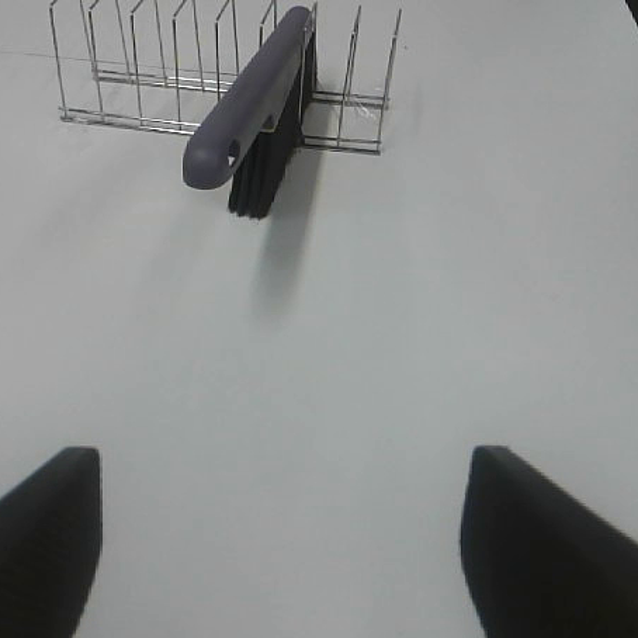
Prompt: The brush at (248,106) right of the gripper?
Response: No

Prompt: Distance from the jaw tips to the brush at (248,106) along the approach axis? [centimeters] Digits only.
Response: 36.2

